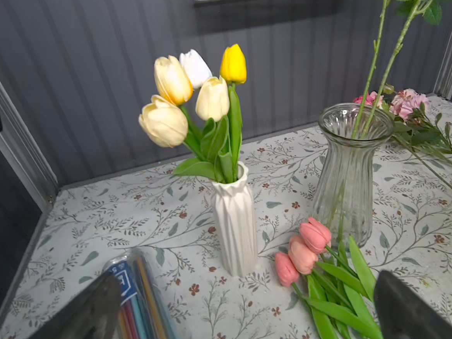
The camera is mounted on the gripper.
Is the white vase at (233, 195) leftward or rightward of the gripper?
left

Is the stem at (385, 5) leftward or rightward of the gripper?
right

Is the coral-pink tulip at (287, 273) leftward or rightward of the gripper?
right

Compute the depth of the stem at (385, 5) in camera coordinates. Use cm.
35.8 cm

What is the remaining forward travel for the fingers to reach the coral-pink tulip at (287, 273) in cm?
19.5 cm

